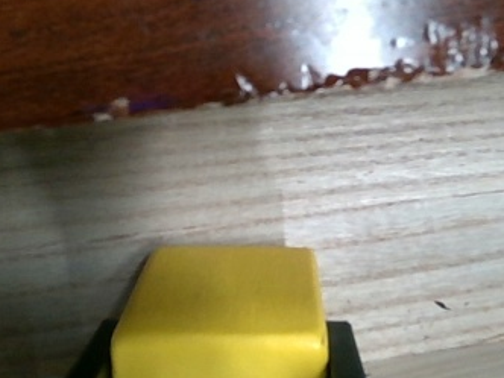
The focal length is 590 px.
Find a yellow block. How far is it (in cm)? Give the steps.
Location: (222, 336)
Endpoints: (114, 374), (324, 374)
Size in pixels = 324 − 114 = 210 px
Physical size ≈ 4.6 cm
Distance = focal length × physical size / size in pixels = 590 × 4.6 / 210 = 12.9 cm
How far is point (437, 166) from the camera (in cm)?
19.7
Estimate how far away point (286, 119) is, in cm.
18.7
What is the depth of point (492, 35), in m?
0.10
